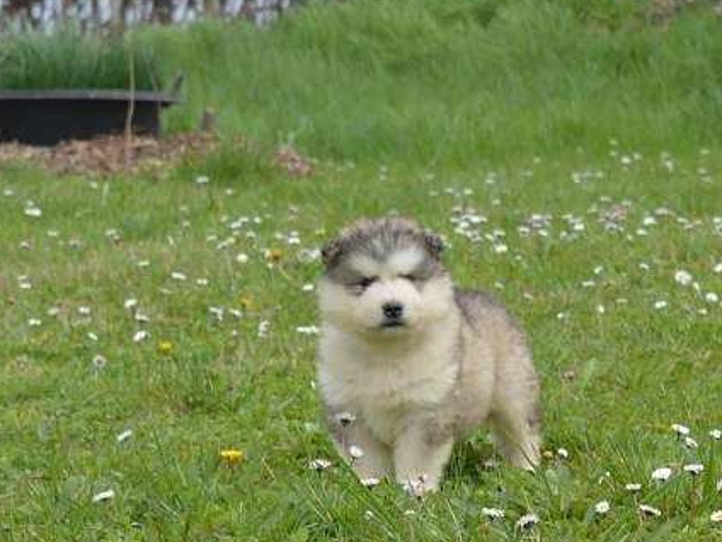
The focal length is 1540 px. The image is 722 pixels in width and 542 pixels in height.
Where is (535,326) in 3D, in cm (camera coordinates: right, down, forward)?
(80, 25, 709)

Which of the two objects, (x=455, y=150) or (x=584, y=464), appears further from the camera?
(x=455, y=150)

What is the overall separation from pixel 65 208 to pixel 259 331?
13.1ft

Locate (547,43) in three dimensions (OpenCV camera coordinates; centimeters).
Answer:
(192, -235, 1599)

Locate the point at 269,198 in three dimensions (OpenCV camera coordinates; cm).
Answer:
(-65, -51, 1093)

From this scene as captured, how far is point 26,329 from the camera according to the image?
7.03 meters

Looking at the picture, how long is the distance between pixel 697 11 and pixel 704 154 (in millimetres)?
4014

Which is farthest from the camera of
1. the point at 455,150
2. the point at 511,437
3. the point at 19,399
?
the point at 455,150

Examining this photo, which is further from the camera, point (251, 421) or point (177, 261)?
point (177, 261)

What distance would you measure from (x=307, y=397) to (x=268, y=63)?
35.9ft

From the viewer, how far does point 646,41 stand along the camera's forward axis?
15462mm

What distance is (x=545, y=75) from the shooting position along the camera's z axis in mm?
15281

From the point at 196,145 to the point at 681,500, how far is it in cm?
946

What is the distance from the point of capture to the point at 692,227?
9377 millimetres

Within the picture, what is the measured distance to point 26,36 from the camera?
14.3 meters

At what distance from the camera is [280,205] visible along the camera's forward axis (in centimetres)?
1070

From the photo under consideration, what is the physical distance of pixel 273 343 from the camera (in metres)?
6.76

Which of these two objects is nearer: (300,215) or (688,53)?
(300,215)

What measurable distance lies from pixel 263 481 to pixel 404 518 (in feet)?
2.97

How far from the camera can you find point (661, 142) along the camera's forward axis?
13530 mm

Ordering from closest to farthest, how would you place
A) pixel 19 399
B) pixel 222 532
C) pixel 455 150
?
pixel 222 532, pixel 19 399, pixel 455 150

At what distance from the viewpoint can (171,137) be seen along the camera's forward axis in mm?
13757

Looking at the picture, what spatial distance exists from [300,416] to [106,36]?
31.8ft
